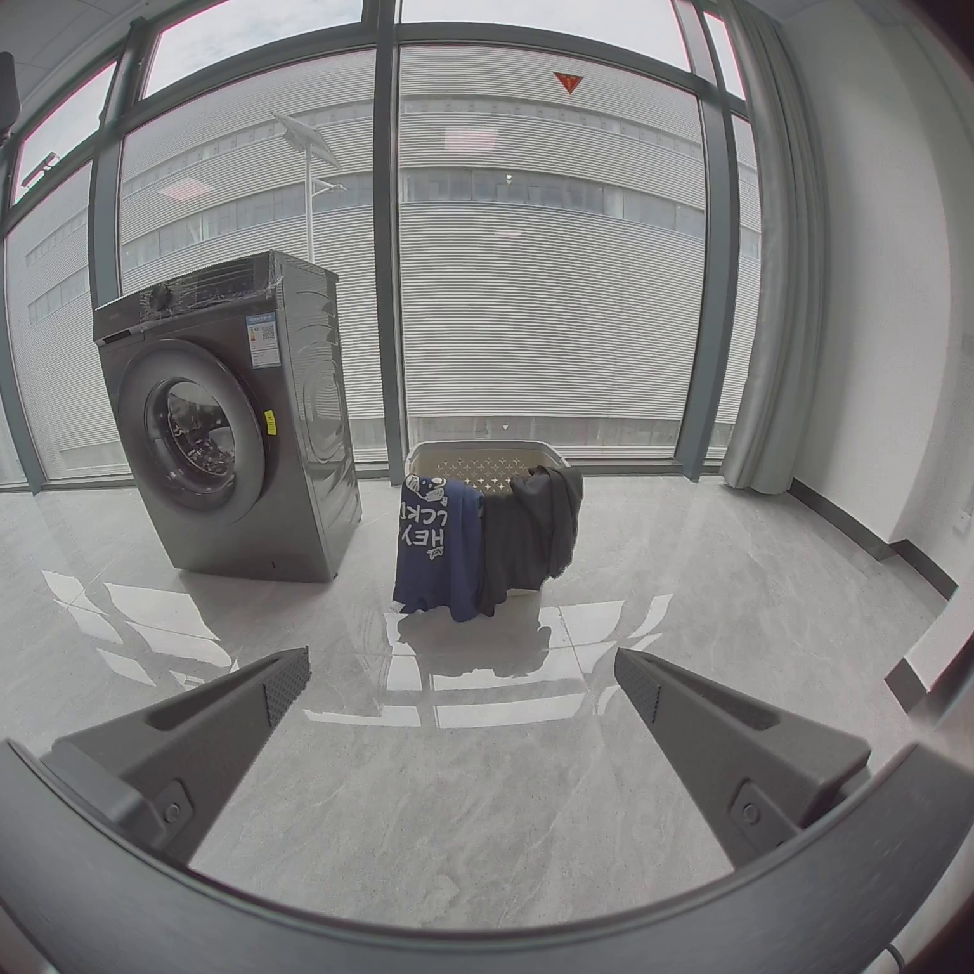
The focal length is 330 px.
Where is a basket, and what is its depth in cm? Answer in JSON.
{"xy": [488, 465], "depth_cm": 93.4}
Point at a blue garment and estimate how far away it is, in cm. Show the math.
Location: (437, 529)
Opposite edges: (398, 544), (479, 551)
Apparent size = sqrt((479 - 398)^2 + (551 - 544)^2) = 81 px
Real size ≈ 17.9 cm
Depth = focal length * real size / apparent size = 330 * 17.9 / 81 = 72.9 cm
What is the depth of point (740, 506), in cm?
124.2
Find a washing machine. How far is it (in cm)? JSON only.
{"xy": [222, 363], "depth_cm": 57.0}
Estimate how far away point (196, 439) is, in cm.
77.1
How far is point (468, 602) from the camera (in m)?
0.748
